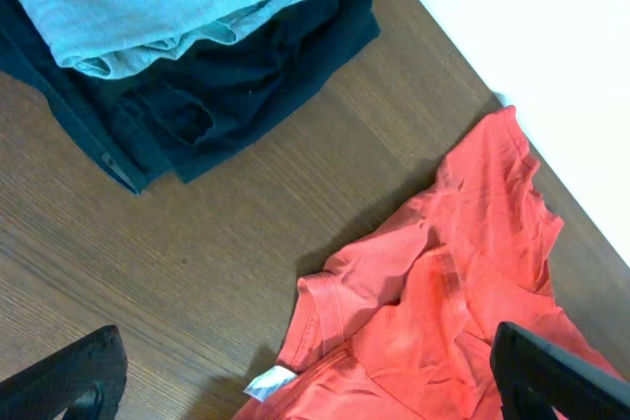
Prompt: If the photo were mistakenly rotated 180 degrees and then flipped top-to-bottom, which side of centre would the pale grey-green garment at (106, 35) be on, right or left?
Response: right

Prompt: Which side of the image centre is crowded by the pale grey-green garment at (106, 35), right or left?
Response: left

